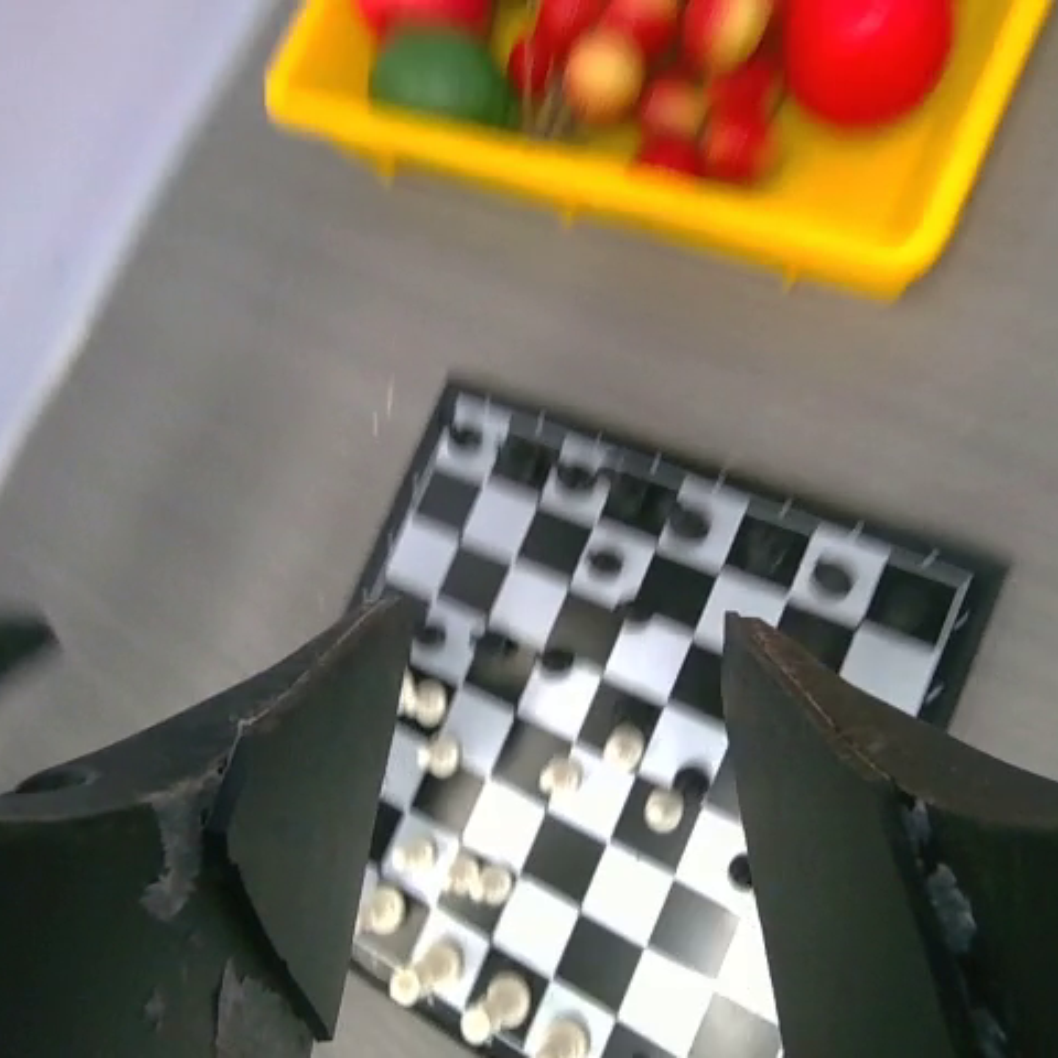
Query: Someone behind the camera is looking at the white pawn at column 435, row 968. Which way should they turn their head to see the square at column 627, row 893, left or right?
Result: right
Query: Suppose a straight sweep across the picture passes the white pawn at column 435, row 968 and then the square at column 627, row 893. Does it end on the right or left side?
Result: right
